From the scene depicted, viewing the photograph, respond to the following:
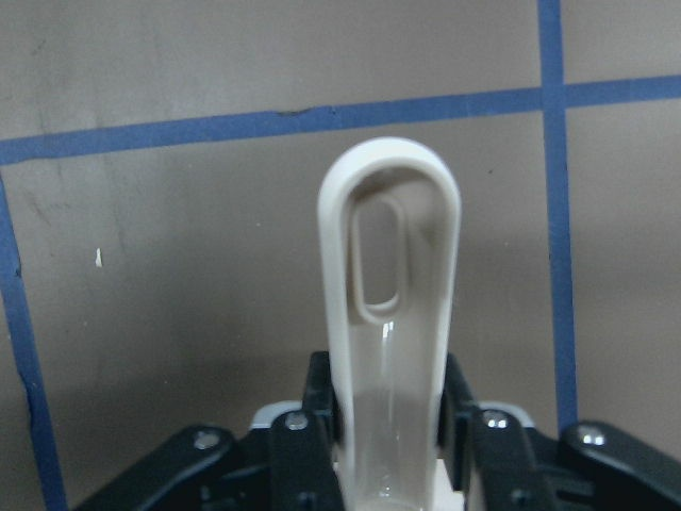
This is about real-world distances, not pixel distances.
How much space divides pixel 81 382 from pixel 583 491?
202mm

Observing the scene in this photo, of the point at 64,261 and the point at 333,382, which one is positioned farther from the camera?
the point at 64,261

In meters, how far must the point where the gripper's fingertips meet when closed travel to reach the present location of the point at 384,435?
0.020

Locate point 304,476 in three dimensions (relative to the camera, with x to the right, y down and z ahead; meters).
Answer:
(-0.007, 0.037, 0.083)

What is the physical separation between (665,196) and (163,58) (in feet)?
0.730

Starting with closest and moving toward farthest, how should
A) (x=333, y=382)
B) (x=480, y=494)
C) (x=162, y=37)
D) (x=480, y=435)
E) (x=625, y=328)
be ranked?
(x=480, y=494) → (x=480, y=435) → (x=333, y=382) → (x=162, y=37) → (x=625, y=328)

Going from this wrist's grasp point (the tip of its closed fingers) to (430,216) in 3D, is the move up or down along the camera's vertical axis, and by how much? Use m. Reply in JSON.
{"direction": "up", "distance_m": 0.050}

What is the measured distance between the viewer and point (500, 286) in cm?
22.0

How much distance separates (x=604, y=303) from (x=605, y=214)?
0.040 meters

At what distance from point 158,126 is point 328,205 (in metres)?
0.120

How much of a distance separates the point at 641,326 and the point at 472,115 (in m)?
0.123

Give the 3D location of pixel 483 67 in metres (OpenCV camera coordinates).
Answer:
(0.056, -0.078, 0.208)

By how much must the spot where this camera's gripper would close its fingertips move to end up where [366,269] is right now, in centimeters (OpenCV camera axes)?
(-0.4, -3.2, 5.5)

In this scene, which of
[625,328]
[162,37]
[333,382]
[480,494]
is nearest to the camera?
[480,494]

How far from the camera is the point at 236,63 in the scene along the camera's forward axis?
204 millimetres

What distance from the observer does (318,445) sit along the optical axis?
3.90 inches

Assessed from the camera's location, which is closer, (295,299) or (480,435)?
(480,435)

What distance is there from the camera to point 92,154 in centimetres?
20.5

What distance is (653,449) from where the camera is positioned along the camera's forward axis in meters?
0.098

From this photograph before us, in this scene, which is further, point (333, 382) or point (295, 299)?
point (295, 299)

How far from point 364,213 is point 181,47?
10.1 centimetres

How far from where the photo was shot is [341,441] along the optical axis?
14.3 centimetres

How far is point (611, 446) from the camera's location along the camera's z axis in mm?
99

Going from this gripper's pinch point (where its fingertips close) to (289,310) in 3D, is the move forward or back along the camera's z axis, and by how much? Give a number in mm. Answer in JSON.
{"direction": "forward", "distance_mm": 58}

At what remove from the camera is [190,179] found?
0.684 feet

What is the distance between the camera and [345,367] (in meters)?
0.136

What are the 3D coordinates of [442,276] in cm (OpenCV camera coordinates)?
(2.8, 0.7, 14.8)
